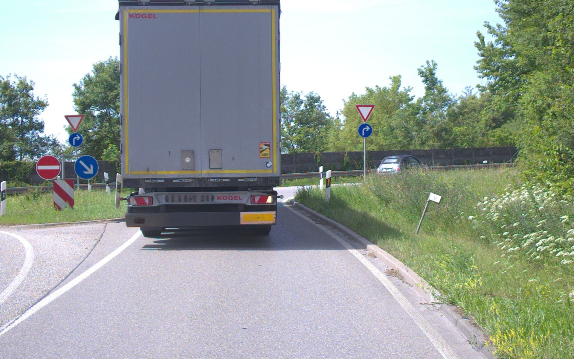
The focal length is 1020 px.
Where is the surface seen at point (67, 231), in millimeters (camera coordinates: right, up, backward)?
(-4552, -1151, -21381)

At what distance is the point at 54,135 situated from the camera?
6809 centimetres

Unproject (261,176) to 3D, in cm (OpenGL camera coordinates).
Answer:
(-37, 0, -1612)

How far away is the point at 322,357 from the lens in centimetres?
795

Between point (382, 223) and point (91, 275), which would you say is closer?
point (91, 275)

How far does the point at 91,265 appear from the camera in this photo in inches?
562

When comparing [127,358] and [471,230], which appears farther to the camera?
[471,230]

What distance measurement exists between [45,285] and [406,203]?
13935mm

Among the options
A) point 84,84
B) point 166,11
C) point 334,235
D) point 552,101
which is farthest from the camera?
point 84,84

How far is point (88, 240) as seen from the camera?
61.1 feet

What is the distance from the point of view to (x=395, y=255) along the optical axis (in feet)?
48.6

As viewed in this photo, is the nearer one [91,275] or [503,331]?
[503,331]

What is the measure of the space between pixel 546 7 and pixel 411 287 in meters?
15.0

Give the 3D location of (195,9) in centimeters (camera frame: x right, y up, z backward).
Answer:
(-140, 258, -1597)

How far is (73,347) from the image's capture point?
8287mm

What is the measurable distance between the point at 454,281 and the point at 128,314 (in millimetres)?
3718

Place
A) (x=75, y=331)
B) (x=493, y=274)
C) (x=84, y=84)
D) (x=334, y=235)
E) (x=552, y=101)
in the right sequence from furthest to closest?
(x=84, y=84)
(x=552, y=101)
(x=334, y=235)
(x=493, y=274)
(x=75, y=331)

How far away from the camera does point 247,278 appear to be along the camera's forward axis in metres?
13.0

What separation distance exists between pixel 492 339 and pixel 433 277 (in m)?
3.88

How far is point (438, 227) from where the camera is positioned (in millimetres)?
19977

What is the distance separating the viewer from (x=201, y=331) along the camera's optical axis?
9191mm

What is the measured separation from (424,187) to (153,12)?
12.3 metres

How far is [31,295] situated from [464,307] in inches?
189
